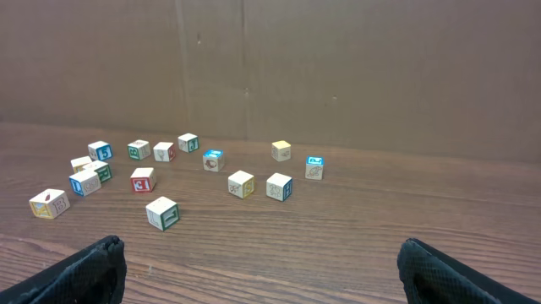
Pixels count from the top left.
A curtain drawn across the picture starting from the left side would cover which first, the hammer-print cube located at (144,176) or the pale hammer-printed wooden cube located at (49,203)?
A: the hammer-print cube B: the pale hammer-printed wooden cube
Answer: B
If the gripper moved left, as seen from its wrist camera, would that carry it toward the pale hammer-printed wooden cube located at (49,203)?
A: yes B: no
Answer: A
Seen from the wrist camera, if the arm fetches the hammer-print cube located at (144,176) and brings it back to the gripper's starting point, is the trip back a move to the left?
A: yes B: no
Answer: B
